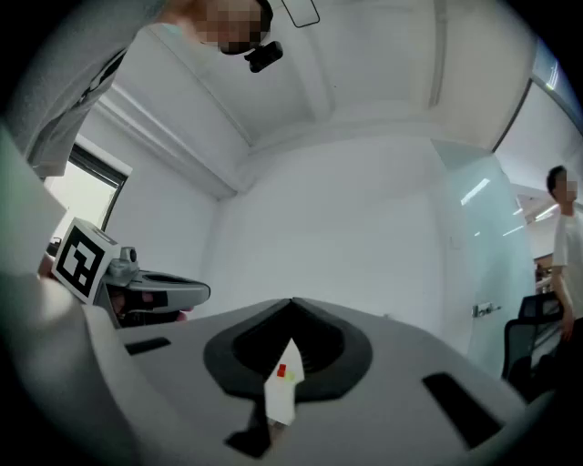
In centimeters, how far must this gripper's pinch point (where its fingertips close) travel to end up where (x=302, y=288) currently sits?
87.8

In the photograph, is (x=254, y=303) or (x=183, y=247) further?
(x=183, y=247)

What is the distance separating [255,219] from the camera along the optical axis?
1324 mm

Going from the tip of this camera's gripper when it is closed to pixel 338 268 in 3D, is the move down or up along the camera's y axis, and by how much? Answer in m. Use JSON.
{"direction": "down", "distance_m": 0.195}

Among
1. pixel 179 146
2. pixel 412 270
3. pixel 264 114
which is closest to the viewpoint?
pixel 412 270

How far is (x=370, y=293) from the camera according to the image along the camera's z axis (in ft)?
2.393

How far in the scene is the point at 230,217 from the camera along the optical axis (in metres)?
1.507

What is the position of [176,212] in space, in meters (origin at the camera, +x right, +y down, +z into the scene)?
(-1.248, -0.194, 1.219)

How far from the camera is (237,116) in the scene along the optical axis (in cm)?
183.9

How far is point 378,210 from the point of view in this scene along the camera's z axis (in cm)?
88.4

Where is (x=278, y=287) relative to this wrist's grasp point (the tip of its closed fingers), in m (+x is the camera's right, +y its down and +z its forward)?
(-0.097, 0.371, 0.875)

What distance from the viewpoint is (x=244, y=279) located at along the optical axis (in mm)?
1125

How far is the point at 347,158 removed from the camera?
1.158 m

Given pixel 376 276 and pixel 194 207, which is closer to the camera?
pixel 376 276

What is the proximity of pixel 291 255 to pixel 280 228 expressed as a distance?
26.1 cm

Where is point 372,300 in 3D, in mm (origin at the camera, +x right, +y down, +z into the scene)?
(482, 425, 710)

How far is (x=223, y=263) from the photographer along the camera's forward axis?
4.251ft

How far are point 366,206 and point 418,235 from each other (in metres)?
0.413

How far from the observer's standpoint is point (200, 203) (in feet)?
4.954

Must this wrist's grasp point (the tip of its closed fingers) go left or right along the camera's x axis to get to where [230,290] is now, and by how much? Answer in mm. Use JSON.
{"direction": "left", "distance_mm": 565}

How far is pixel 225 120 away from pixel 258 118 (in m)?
0.548

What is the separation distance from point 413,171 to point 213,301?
2.161 m

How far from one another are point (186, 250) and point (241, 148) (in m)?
1.895

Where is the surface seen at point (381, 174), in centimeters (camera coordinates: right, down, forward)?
(73.0, -46.2, 96.8)

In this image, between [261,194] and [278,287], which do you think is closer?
[278,287]

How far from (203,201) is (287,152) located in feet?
3.979

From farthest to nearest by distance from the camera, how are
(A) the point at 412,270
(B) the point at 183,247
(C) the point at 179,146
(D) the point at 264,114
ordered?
(D) the point at 264,114
(B) the point at 183,247
(C) the point at 179,146
(A) the point at 412,270
